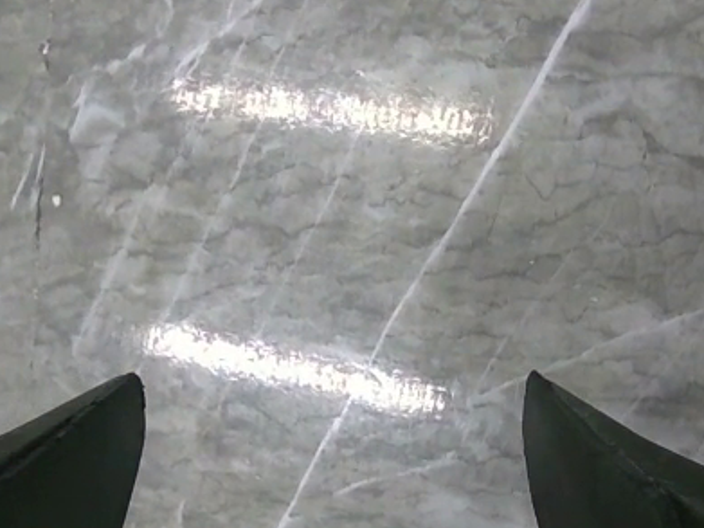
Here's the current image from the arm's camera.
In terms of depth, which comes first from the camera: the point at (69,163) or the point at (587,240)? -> the point at (587,240)
